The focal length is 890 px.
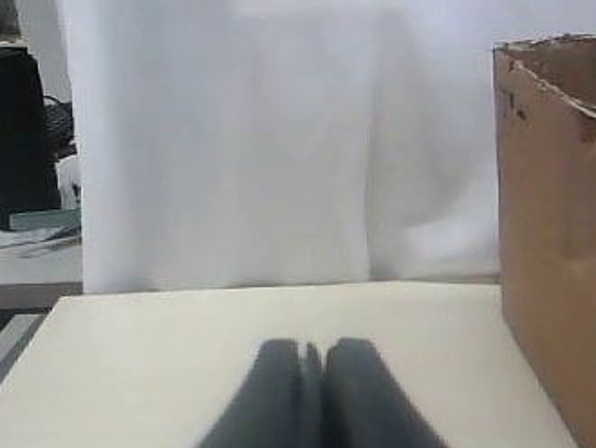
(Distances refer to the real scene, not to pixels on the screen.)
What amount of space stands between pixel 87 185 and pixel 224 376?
0.699 feet

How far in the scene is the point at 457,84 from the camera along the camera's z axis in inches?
26.99

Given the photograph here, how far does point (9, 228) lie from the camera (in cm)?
98.1

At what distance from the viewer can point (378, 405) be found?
0.310 feet

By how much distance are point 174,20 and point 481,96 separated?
0.802 feet

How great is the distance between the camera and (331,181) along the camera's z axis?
709mm

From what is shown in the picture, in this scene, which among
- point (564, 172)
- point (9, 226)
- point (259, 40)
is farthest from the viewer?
point (9, 226)

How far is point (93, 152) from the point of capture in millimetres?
715

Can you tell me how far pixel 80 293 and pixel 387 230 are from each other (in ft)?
0.995

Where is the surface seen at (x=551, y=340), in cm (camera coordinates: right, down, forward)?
(15.1, 6.9, 52.6)

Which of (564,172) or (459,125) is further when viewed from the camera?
(459,125)

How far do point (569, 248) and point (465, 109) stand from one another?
0.816 feet

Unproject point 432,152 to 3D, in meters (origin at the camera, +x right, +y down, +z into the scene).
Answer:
(0.108, -0.057, 0.707)

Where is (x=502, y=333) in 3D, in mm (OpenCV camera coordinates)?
(147, 78, 635)

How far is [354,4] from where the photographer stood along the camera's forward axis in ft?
2.159

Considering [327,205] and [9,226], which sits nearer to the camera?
[327,205]

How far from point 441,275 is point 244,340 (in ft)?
0.595

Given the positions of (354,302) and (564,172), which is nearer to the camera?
(564,172)

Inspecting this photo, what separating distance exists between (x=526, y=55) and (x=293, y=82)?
0.588 feet

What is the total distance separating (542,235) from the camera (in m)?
0.517

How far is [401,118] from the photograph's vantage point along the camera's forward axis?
693 mm

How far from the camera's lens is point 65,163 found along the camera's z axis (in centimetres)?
111.3

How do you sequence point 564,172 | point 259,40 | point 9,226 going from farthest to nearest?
point 9,226 > point 259,40 > point 564,172
